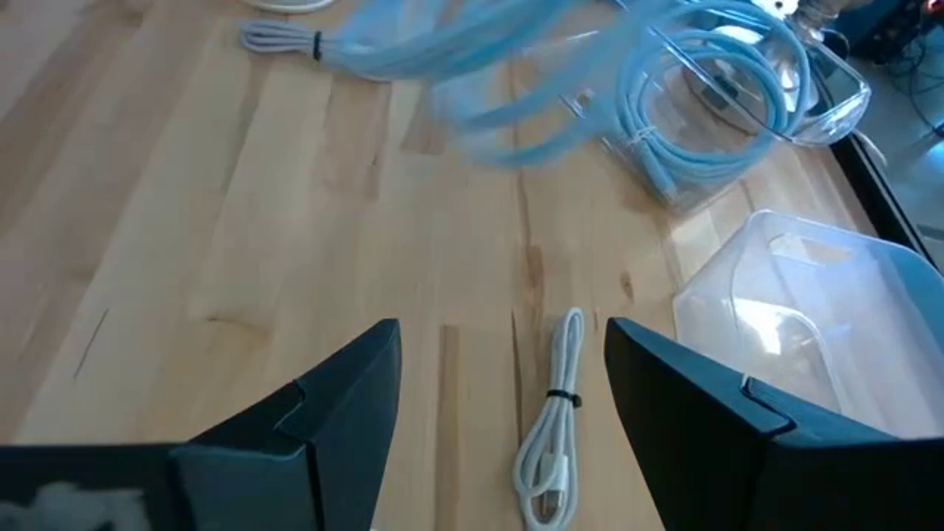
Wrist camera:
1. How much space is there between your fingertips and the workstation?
Distance is 0.229 m.
